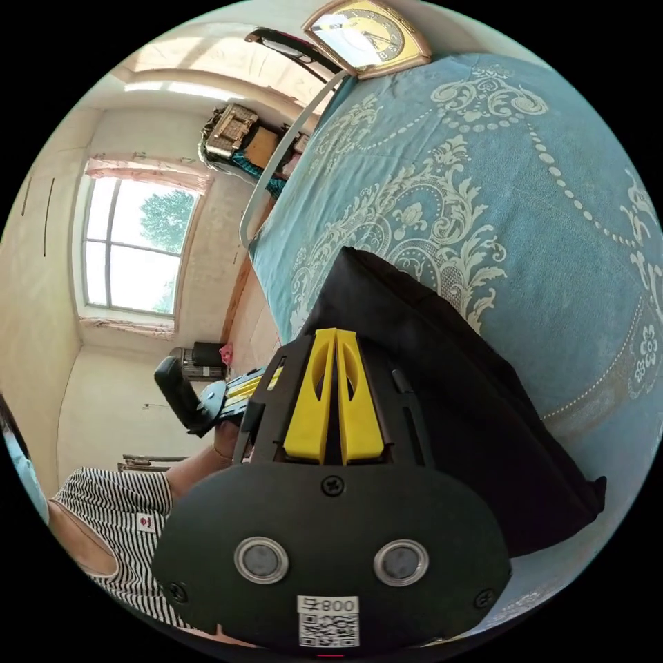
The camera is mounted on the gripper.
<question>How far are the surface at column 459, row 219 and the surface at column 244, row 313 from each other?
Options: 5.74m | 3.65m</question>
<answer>3.65m</answer>
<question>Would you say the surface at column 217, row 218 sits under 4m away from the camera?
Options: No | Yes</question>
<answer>Yes</answer>
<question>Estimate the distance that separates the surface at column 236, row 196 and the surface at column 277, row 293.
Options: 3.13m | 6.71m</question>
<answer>3.13m</answer>
